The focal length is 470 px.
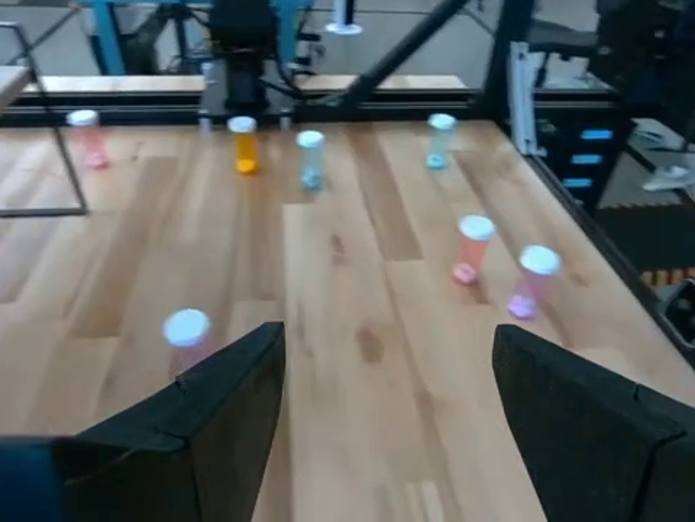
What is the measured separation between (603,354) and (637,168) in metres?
2.359

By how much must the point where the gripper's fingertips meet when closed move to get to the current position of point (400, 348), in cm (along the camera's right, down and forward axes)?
(3.0, 5.0, 26.6)

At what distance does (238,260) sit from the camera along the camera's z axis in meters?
0.448

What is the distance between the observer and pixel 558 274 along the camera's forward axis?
0.445 meters

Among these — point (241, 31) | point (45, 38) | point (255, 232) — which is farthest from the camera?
point (45, 38)

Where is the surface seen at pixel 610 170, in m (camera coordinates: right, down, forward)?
(0.438, -0.151, 0.770)

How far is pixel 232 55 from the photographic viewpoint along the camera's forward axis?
623 millimetres

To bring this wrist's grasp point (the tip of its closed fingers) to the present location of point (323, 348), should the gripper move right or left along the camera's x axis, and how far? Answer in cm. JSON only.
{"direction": "left", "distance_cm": 3.1}

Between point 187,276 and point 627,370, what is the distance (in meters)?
0.380

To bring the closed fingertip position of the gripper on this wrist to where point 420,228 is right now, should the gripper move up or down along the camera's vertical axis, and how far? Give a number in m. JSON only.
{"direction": "up", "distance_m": 0.054}

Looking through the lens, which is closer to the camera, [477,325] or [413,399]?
[413,399]

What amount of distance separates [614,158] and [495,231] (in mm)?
408

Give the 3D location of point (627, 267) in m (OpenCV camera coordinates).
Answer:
(0.273, 0.006, 0.448)

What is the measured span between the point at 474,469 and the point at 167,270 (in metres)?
0.309

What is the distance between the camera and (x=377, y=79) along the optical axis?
65.3cm

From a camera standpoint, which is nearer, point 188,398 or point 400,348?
point 188,398

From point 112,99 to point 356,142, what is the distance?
36.4 centimetres

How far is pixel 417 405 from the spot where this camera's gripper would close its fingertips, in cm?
24.6

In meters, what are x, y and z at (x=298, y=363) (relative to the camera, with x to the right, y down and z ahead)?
(-0.037, 0.079, 0.362)

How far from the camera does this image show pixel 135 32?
1846 millimetres

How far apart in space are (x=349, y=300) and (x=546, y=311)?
6.83 inches

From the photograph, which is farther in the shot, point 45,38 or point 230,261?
point 45,38

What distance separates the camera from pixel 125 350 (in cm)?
36.7

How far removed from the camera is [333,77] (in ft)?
2.614

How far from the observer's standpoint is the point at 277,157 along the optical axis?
1.963ft

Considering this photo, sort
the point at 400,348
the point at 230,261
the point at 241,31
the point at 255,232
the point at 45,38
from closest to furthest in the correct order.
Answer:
the point at 400,348 < the point at 230,261 < the point at 255,232 < the point at 241,31 < the point at 45,38

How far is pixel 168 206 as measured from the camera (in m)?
0.511
